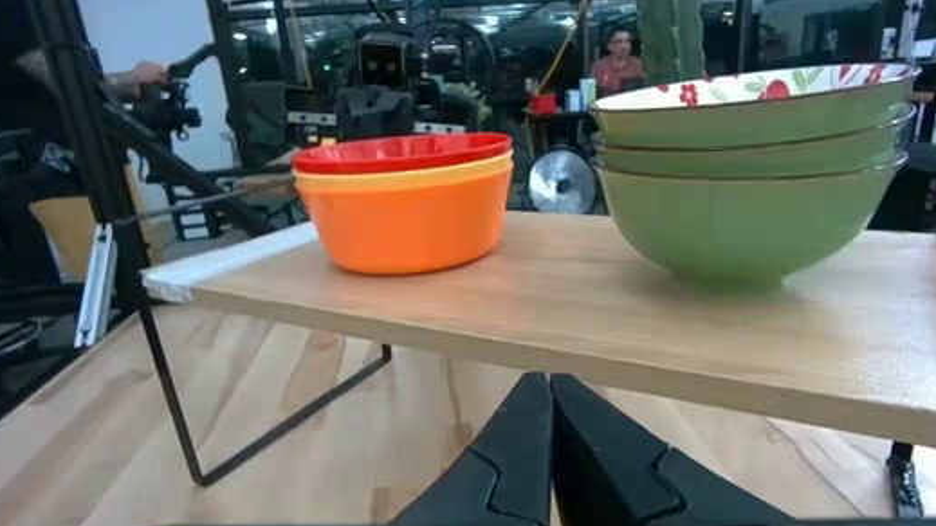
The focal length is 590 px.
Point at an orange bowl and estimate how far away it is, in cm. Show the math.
Location: (417, 227)
Endpoints: (316, 227), (504, 213)
Span in the image = √((504 − 316)² + (227 − 213)²) = 189 px
True span ≈ 9.7 cm
Depth = focal length × true span / span in the image = 590 × 9.7 / 189 = 30.3 cm
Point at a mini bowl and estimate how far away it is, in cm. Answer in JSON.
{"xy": [733, 233], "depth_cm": 20.3}
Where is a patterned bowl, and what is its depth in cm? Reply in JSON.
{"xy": [798, 103], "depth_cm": 17.8}
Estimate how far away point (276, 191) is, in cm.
165.1
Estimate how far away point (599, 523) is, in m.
0.073
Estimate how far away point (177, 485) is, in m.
0.388
